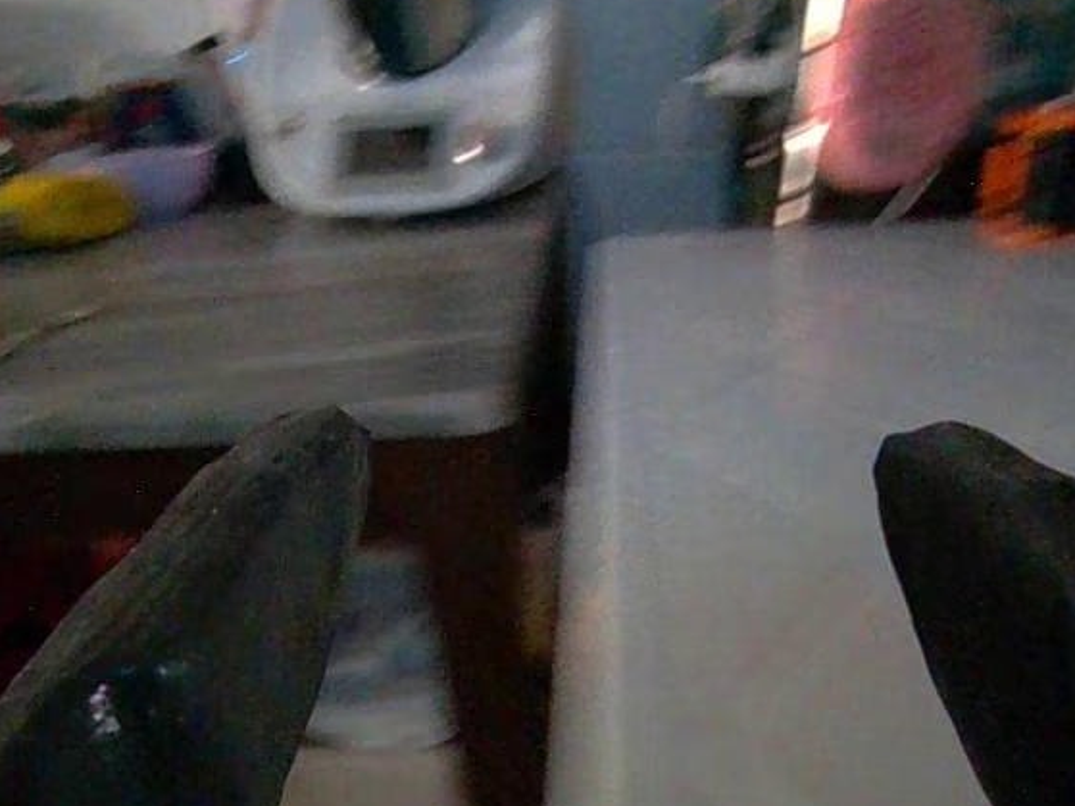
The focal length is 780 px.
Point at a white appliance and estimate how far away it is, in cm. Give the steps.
Position in the image: (362, 139)
Edges: (237, 94), (564, 94)
Size in pixels = 564 - 237 = 327 px
Actual size ≈ 31.1 cm
Distance from the camera = focal length * actual size / size in pixels = 780 * 31.1 / 327 = 74.2 cm
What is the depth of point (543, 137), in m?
0.680
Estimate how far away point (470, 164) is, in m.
0.668
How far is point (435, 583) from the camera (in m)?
0.416
